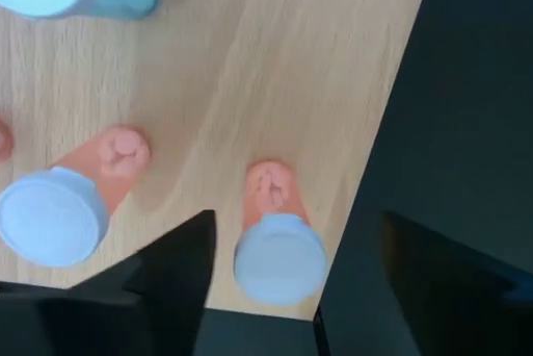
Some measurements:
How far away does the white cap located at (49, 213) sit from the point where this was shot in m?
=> 0.082 m
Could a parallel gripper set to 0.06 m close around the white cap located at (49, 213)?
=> yes
